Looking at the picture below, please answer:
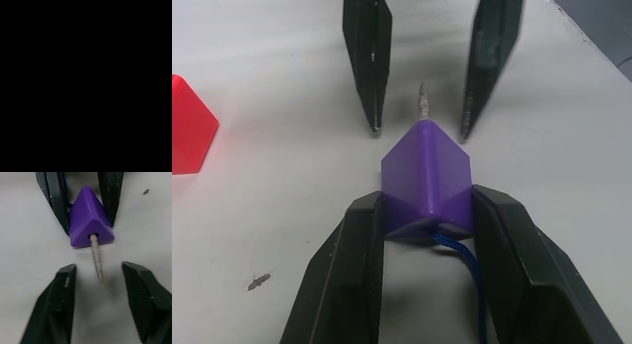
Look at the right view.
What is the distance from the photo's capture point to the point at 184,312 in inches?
3.45

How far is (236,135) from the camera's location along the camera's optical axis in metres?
0.130

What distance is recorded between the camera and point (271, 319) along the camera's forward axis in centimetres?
8.5

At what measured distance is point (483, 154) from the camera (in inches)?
4.44

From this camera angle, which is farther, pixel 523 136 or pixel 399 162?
pixel 523 136

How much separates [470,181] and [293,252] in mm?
64

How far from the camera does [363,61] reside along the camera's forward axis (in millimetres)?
108

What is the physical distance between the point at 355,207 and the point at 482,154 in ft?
0.194

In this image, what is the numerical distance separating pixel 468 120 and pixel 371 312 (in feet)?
0.250

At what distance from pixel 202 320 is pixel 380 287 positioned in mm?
57

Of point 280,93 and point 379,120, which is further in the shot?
point 280,93

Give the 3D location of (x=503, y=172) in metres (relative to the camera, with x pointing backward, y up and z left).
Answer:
(-0.108, -0.001, -0.039)

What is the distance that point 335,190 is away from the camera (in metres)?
0.108

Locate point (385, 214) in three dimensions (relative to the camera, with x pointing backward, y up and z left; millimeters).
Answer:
(-91, -14, 5)

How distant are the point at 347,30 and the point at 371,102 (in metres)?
0.029

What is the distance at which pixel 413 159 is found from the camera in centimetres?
8.5

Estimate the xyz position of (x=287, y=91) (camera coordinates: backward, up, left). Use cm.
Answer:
(-14.3, 3.9, 5.7)

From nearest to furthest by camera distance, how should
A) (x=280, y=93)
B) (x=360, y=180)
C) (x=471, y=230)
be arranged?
(x=471, y=230) → (x=360, y=180) → (x=280, y=93)

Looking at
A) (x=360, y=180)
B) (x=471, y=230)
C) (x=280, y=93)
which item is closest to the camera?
(x=471, y=230)

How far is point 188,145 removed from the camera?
0.113 metres

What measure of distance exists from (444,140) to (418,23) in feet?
0.363

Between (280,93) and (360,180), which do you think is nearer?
(360,180)

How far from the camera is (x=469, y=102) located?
4.25 inches
